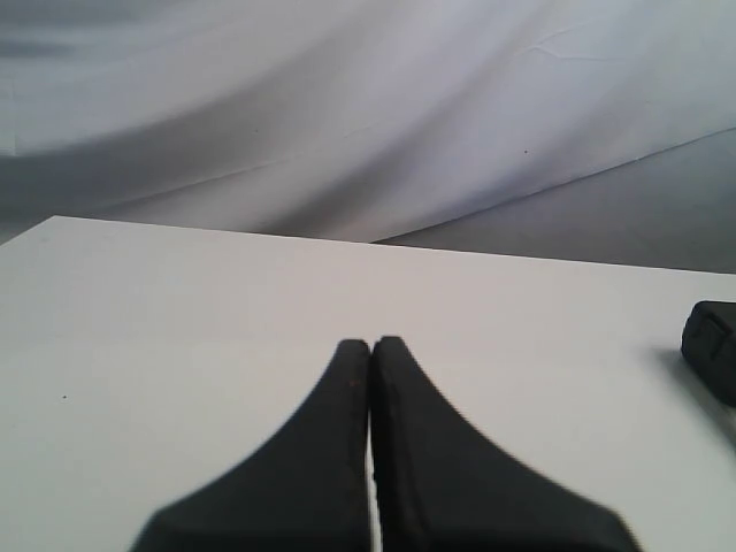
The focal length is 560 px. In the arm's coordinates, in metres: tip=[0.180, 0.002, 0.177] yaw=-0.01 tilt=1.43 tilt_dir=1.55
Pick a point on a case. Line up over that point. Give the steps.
Case: pixel (713, 346)
Going straight down, the gripper lands: below the picture
Gap right in the picture ≈ 0.294 m
Gap up in the picture ≈ 0.282 m
Picture right, in the arm's axes = (cos(yaw), sin(yaw)) = (cos(-0.01), sin(-0.01)) = (1.000, -0.010)
Picture up, in the arm's axes = (-sin(yaw), cos(yaw)) = (0.010, 1.000)
Move = gap right * picture right + gap up * picture up = 0.294 * (1.000, -0.010) + 0.282 * (0.010, 1.000) = (0.297, 0.279) m
Target = tip + move = (0.180, 0.002) + (0.297, 0.279) = (0.477, 0.281) m
Distance to move = sqrt(0.297^2 + 0.279^2) = 0.407 m
Already lined up (within 0.02 m)? 0.407 >= 0.02, so no
